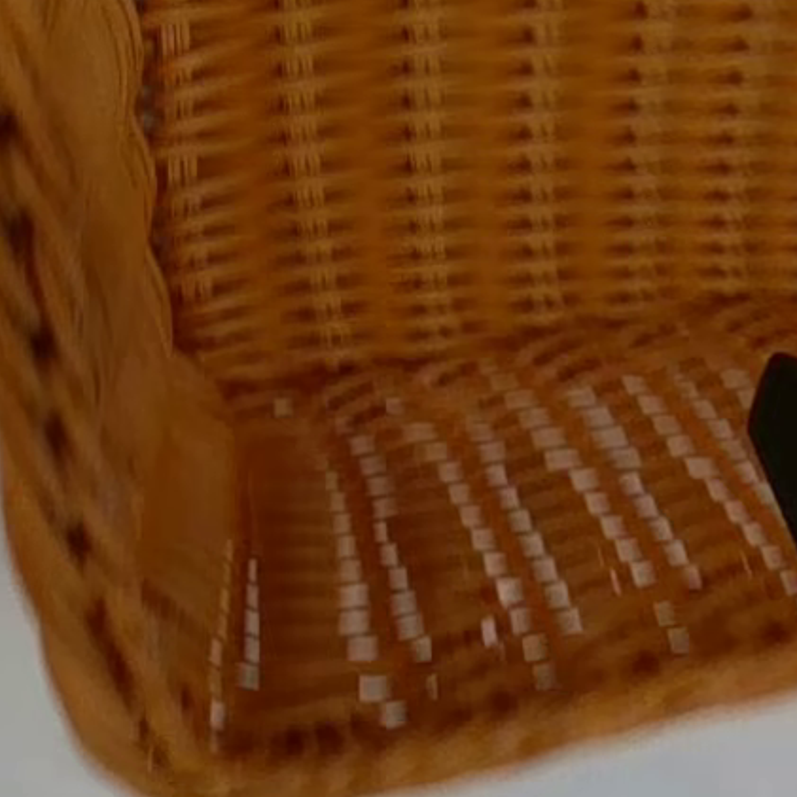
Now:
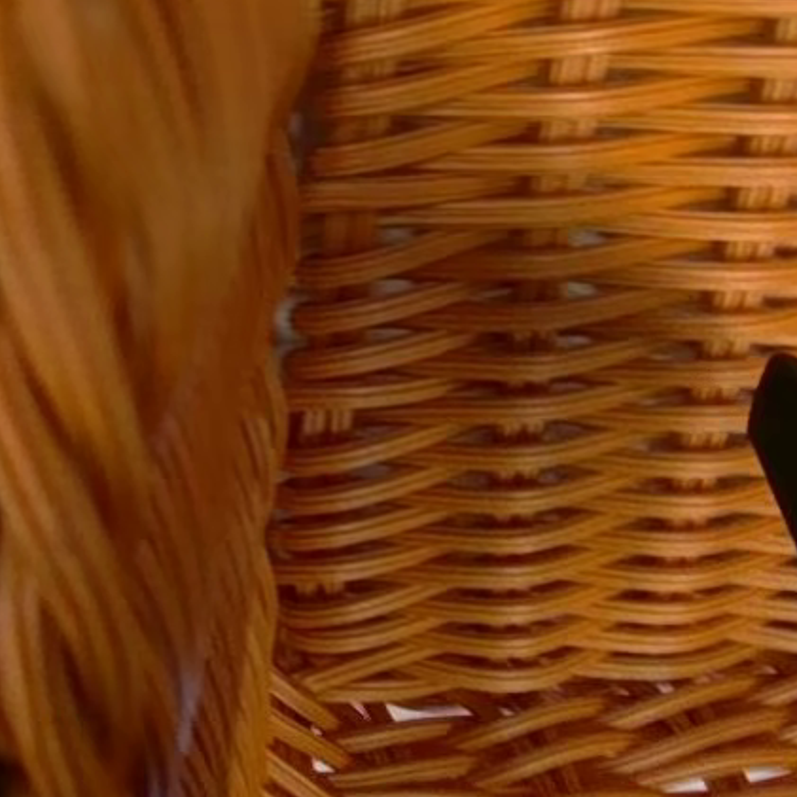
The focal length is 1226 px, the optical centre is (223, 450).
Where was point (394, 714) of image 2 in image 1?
[275, 412]
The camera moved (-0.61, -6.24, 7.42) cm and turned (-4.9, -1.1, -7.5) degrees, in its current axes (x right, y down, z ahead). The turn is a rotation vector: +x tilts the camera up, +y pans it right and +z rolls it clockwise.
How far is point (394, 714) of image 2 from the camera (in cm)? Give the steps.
Same point in image 1: (275, 412)
Lens distortion: small
Corrected for the turn = (275, 412) rotated by (4.9, 1.1, 7.5) degrees = (310, 315)
Parallax in y = 315 - 714 = -399 px
Pixels from centre = 315 - 450 = -135 px
Depth = (focal length · move down - pixels from centre · move ahead) / parallax = (1226 · (-6.24) - (-135) · 7.42) / (-399) = (-7650.24 - (-1001.7)) / (-399) = -6648.54 / (-399) = 16.7 cm
